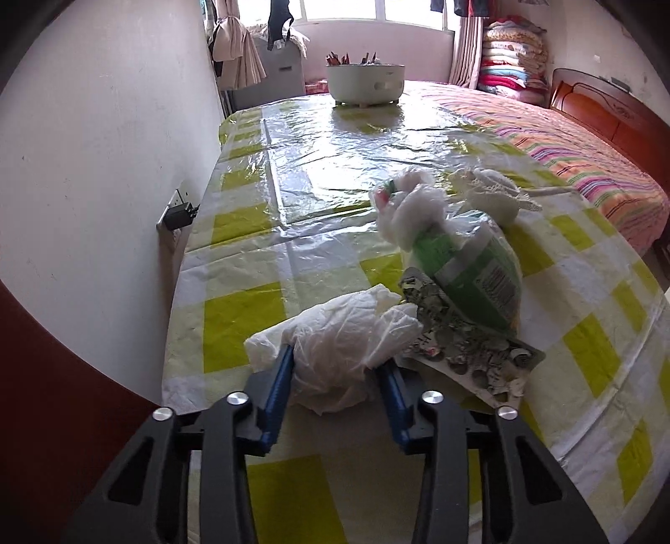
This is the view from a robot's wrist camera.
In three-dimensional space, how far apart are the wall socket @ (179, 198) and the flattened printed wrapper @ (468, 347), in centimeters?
70.5
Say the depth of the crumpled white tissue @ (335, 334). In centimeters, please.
10.3
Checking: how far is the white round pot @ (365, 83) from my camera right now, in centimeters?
46.5
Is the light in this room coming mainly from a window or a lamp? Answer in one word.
Window
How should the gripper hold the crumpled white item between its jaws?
Close the jaws gently around it, since it looks thin and could tear.
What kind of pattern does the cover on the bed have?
Multicoloured stripes
